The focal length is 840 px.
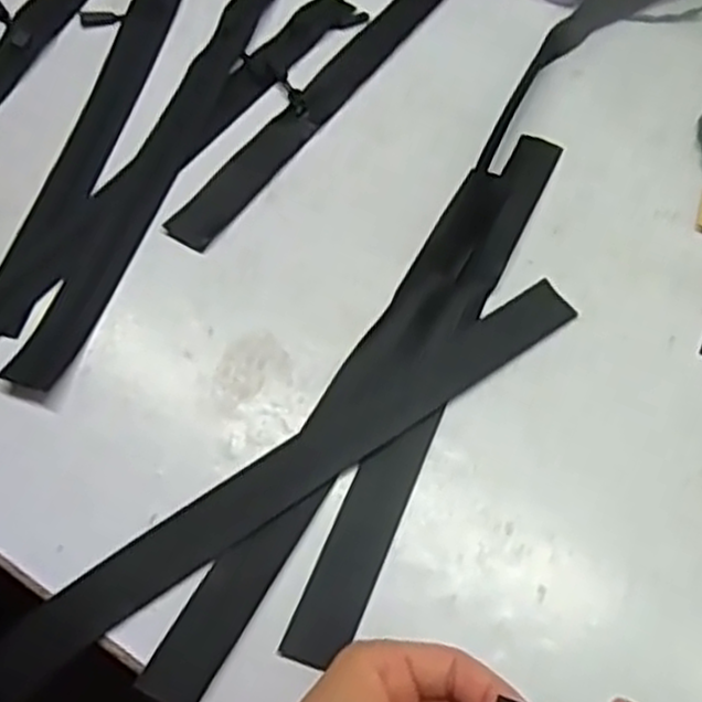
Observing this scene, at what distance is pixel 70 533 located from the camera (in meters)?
0.434

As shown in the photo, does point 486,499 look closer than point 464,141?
Yes

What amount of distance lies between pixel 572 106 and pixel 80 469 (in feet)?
1.282

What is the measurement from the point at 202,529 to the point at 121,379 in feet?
0.323

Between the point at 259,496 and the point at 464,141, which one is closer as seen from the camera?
the point at 259,496

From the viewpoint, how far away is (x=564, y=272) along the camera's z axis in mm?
503

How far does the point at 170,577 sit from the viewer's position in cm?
42.3

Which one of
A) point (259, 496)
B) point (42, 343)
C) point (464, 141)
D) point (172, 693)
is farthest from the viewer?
point (464, 141)

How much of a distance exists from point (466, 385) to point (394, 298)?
0.069 meters

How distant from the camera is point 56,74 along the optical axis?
57.7 cm

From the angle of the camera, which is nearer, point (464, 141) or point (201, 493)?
point (201, 493)

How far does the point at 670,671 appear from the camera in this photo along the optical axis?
15.94 inches

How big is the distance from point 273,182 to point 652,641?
344mm

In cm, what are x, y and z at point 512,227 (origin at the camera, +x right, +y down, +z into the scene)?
(10.3, -7.8, 51.8)

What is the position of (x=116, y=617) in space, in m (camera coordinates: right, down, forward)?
(-0.109, 0.125, 0.415)

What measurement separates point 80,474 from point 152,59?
0.300m

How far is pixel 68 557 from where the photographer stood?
0.428m

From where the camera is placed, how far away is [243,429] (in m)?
0.459

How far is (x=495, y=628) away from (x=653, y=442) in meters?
0.137

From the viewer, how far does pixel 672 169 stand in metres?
0.540

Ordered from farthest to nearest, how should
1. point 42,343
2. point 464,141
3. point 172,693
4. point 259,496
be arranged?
point 464,141
point 42,343
point 259,496
point 172,693

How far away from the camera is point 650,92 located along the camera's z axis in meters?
0.569

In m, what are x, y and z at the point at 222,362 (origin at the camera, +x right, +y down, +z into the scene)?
(-0.071, 0.006, 0.480)
